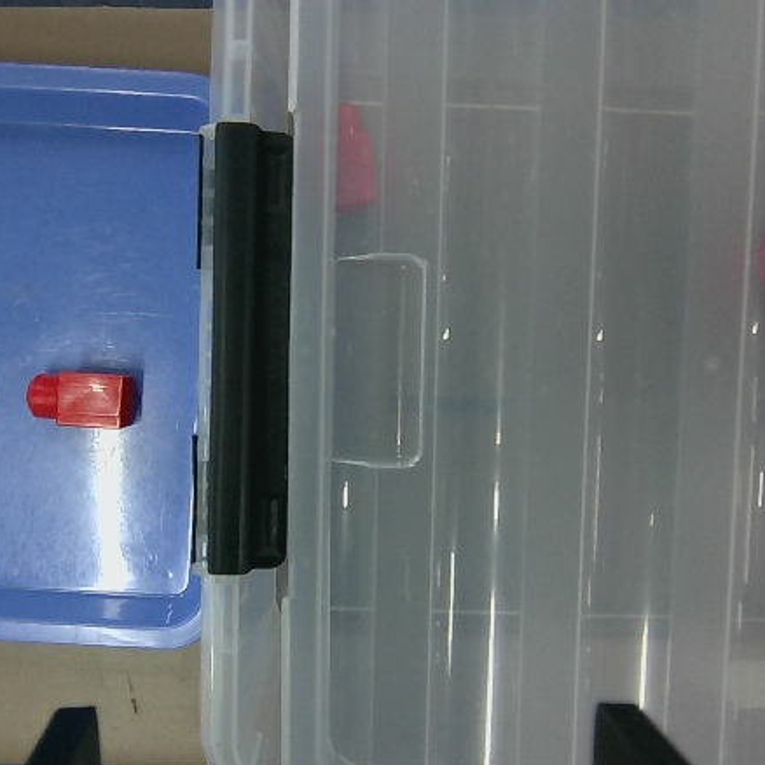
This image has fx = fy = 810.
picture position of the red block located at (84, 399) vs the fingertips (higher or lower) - higher
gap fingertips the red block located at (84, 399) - 34.0 centimeters
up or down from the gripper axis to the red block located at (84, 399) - up
